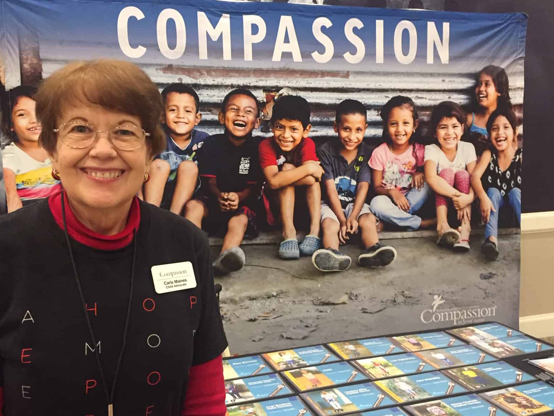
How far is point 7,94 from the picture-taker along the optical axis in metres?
2.43

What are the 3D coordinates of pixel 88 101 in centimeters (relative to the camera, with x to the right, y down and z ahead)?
(-39, -22, 100)

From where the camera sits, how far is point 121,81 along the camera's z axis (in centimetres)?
101

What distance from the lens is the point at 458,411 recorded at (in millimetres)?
1868

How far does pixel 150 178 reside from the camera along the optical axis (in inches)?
106

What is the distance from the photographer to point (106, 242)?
1.06 metres

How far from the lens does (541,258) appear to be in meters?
3.60

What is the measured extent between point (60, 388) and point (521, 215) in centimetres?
339

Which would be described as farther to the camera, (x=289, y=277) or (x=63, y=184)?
(x=289, y=277)

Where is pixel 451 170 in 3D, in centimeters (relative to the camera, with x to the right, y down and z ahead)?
(116, -25, 321)

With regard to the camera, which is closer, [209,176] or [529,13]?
[209,176]

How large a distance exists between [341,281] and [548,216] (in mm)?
1726

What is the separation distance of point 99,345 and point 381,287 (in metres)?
2.33

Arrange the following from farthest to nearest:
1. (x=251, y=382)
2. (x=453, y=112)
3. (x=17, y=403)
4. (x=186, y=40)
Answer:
1. (x=453, y=112)
2. (x=186, y=40)
3. (x=251, y=382)
4. (x=17, y=403)

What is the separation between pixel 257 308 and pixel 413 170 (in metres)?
1.34

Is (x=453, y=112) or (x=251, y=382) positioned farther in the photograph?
(x=453, y=112)

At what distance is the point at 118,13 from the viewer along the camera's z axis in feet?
8.30

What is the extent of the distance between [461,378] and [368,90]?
1.73m

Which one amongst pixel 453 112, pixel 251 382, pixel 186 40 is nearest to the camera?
pixel 251 382

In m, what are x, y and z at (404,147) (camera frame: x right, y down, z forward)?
(0.82, -0.39, 3.12)

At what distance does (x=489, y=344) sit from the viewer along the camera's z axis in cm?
250

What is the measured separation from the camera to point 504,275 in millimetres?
3316

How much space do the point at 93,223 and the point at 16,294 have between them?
0.21 m
